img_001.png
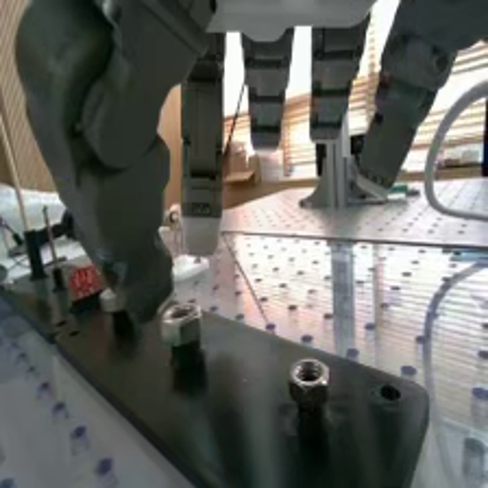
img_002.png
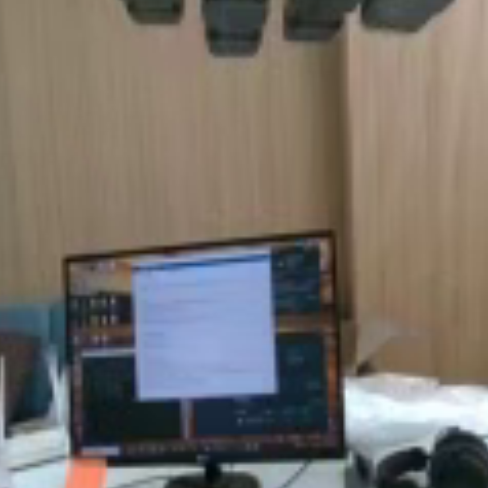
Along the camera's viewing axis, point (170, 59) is 2387 millimetres out.
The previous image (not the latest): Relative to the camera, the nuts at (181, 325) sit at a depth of 134 millimetres.
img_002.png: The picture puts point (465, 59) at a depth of 2452 millimetres.
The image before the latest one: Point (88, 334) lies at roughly 181 millimetres from the camera.
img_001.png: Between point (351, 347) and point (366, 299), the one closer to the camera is point (351, 347).
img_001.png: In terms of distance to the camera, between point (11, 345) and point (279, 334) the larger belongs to point (11, 345).
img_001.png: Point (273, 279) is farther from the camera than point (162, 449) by 135 millimetres.
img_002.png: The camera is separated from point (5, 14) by 2333 millimetres.
